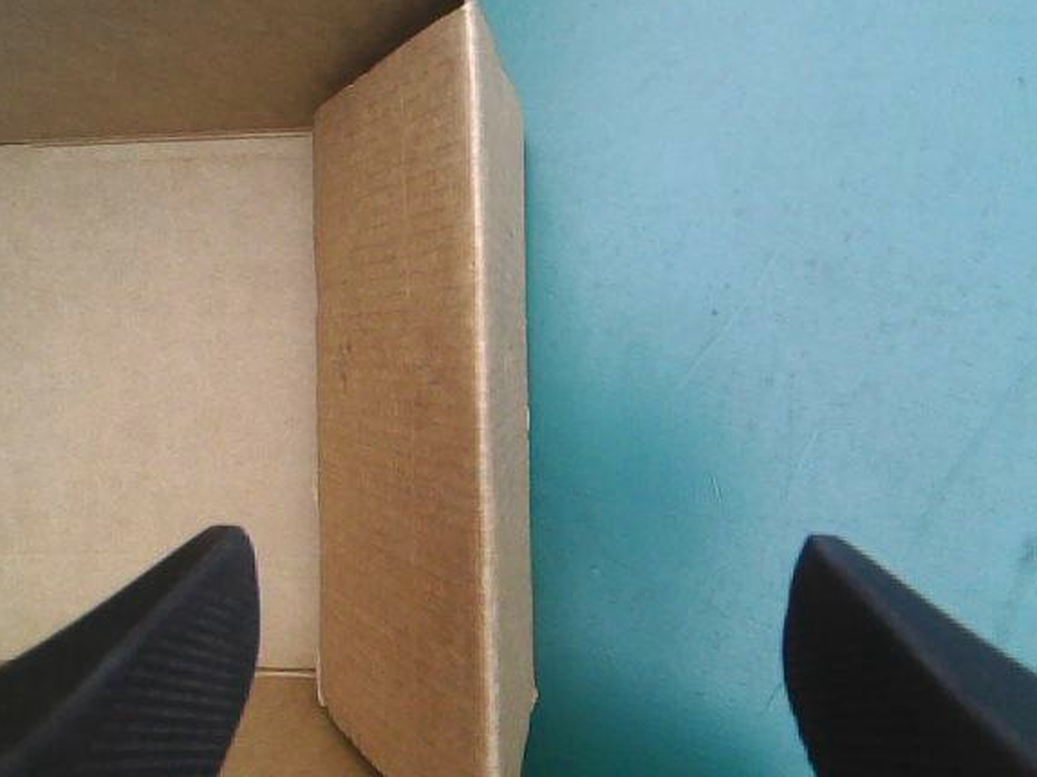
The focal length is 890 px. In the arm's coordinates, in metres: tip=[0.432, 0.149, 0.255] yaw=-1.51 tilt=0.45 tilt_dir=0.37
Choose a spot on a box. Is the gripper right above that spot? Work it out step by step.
Box: pixel (232, 192)
Going straight down, the gripper lands at: (588, 494)
Error right in the image ≈ -0.122 m
Error up in the image ≈ 0.099 m
Image right, in the arm's axes = (cos(yaw), sin(yaw)) = (cos(-1.51), sin(-1.51)) = (0.061, -0.998)
Image up, in the arm's axes = (-sin(yaw), cos(yaw)) = (0.998, 0.061)
Move = error right × image right + error up × image up = -0.122 × (0.061, -0.998) + 0.099 × (0.998, 0.061) = (0.091, 0.128) m
Goal = tip + move = (0.432, 0.149) + (0.091, 0.128) = (0.523, 0.277) m
Distance to move = √(0.091² + 0.128²) = 0.157 m
Lined up (within 0.02 m)? 0.157 ≥ 0.02, so no
